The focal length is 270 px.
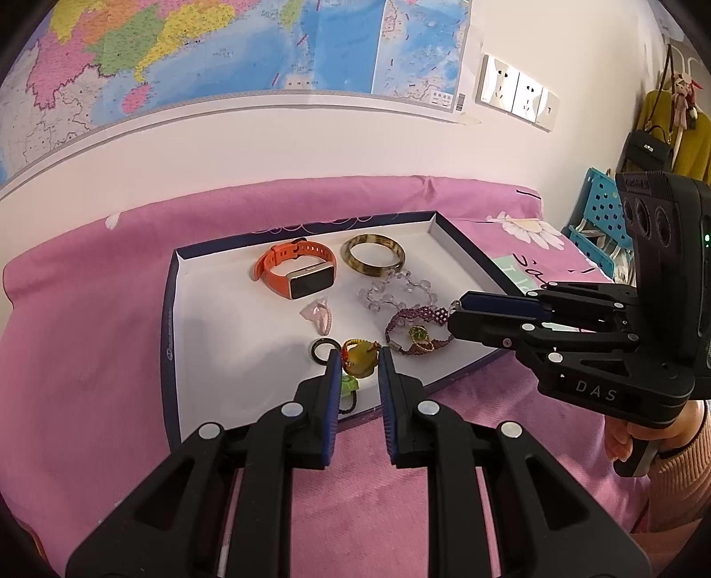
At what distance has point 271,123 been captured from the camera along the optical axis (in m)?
0.259

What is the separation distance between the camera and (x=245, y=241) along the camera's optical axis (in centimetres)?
24.2

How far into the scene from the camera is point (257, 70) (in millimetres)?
208

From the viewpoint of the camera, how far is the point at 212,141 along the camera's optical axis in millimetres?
243

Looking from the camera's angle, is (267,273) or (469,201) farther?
(469,201)

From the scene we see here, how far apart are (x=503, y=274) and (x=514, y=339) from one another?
147 mm

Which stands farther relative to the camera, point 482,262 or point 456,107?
point 456,107

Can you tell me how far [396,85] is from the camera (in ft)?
0.900

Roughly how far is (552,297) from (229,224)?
0.323 metres

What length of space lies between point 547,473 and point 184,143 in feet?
1.207

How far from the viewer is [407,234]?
322 millimetres

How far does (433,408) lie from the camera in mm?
78

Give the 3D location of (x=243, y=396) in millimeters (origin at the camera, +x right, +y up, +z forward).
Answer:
(-75, -72, 158)

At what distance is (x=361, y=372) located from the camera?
4.77 inches

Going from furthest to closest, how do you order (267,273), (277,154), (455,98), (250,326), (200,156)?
(455,98), (277,154), (200,156), (267,273), (250,326)

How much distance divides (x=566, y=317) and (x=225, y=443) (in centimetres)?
19.0

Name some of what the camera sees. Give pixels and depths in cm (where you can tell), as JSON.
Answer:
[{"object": "pink pendant", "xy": [320, 316], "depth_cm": 21.4}, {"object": "wall map", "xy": [200, 58]}, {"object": "orange smartwatch", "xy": [296, 274], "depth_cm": 21.4}, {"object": "blue pegboard crate", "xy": [598, 218]}, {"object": "black ring", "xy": [323, 349]}, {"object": "purple beaded bracelet", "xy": [416, 331]}]

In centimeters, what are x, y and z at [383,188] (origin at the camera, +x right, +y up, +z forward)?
(3.4, 13.4, 35.4)
